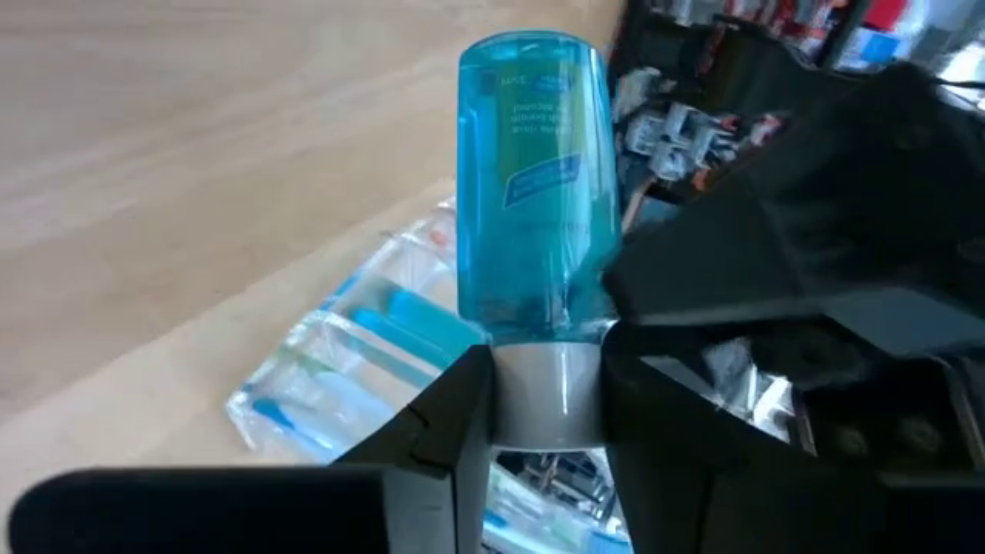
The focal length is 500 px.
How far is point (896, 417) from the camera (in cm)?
13.9
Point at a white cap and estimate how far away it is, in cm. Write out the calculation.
Pixel: (548, 397)
Edges: (547, 343), (547, 450)
Span in pixels = 450 - 343 = 107 px
True span ~ 2.0 cm
Distance from the camera = focal length * true span / span in pixels = 500 * 2.0 / 107 = 9.3 cm
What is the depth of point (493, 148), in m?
0.105
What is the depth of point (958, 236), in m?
0.094
